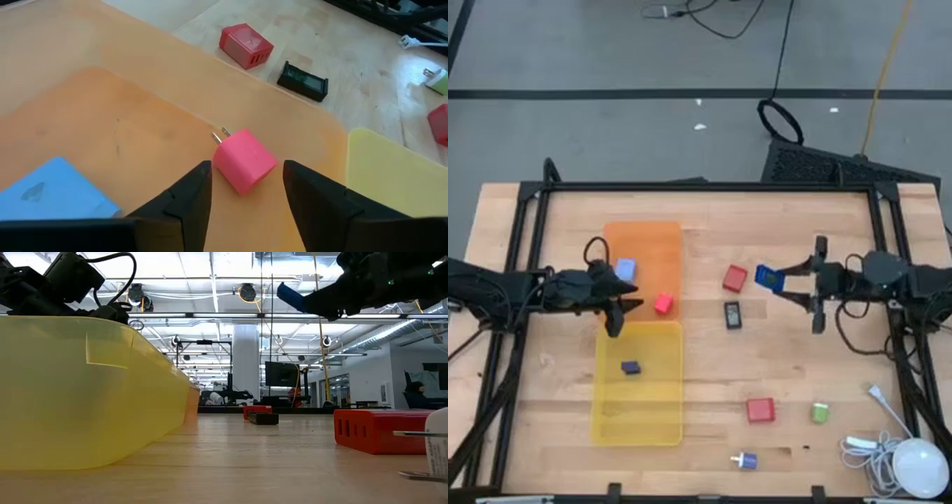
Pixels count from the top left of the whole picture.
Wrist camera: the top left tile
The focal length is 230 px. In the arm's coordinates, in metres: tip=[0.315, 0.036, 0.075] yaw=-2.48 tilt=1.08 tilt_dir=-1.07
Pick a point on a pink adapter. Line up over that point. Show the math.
Pink adapter: at (244, 160)
Spot straight below the gripper: (210, 222)
Offset right in the image ~ 0.017 m
Offset up in the image ~ 0.035 m
Image right, in the arm's axes = (cos(yaw), sin(yaw)) = (cos(-2.48), sin(-2.48)) = (-0.789, -0.614)
Image up, in the arm's axes = (-sin(yaw), cos(yaw)) = (0.614, -0.789)
Move = offset right * image right + offset up * image up = 0.017 * (-0.789, -0.614) + 0.035 * (0.614, -0.789) = (0.008, -0.038) m
Goal = tip + move = (0.315, 0.036) + (0.008, -0.038) = (0.323, -0.002) m
Length of the move = sqrt(0.008**2 + (-0.038)**2) = 0.039 m
Lined up already (within 0.02 m)? 0.039 >= 0.02, so no
